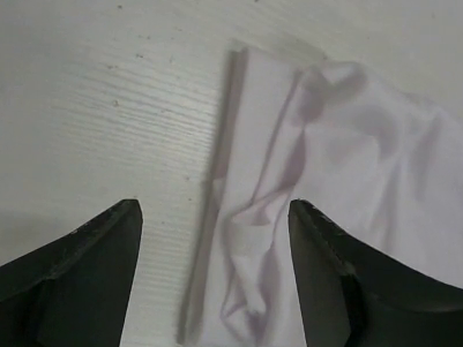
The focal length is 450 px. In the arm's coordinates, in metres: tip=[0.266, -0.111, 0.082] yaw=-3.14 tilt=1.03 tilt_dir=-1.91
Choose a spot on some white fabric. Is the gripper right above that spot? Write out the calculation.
White fabric: pixel (326, 136)
Spot straight below the gripper: (139, 203)
Error right in the picture ≈ 0.110 m
Error up in the picture ≈ 0.037 m
Picture right, in the arm's axes = (cos(yaw), sin(yaw)) = (cos(-3.14), sin(-3.14)) = (-1.000, -0.002)
Picture up, in the arm's axes = (-sin(yaw), cos(yaw)) = (0.002, -1.000)
Move = error right · picture right + error up · picture up = 0.110 · (-1.000, -0.002) + 0.037 · (0.002, -1.000) = (-0.110, -0.037) m
Target = tip + move = (0.266, -0.111) + (-0.110, -0.037) = (0.156, -0.148) m
Length of the move = √((-0.110)² + (-0.037)²) = 0.116 m
Lined up (within 0.02 m)? 0.116 ≥ 0.02, so no
